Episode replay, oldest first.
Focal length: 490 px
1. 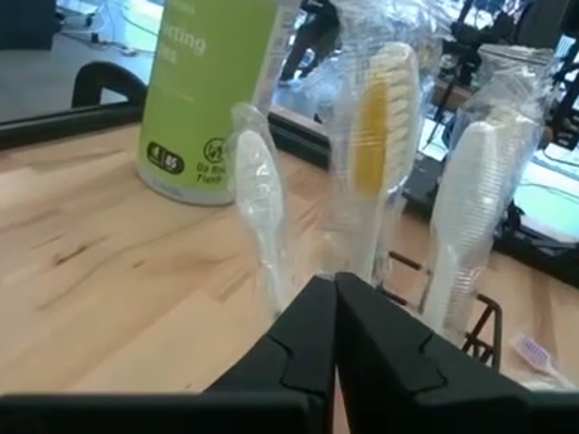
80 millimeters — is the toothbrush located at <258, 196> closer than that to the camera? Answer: No
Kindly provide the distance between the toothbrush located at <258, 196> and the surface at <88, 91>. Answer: 519 millimeters
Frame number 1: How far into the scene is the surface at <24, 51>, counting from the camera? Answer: 3319 millimeters
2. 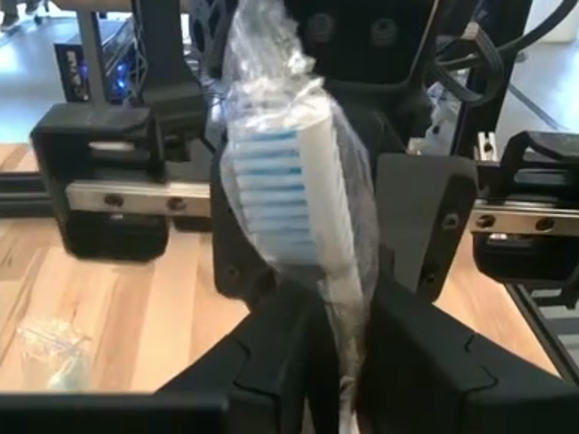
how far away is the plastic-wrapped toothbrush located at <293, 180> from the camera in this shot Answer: 81 millimeters
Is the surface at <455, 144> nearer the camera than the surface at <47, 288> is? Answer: No
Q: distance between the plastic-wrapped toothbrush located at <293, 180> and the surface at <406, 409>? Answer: 41 millimeters
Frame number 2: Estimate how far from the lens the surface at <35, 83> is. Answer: 2942 millimeters
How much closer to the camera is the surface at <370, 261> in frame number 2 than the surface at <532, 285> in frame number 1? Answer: 418 millimeters
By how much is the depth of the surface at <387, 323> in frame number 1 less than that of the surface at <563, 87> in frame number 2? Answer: 3112 millimeters
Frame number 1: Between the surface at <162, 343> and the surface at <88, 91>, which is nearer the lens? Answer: The surface at <162, 343>
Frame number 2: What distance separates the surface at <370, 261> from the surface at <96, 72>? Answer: 1912 millimeters
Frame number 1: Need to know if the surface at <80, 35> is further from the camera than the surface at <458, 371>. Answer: Yes
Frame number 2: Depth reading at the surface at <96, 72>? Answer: 1777 millimeters
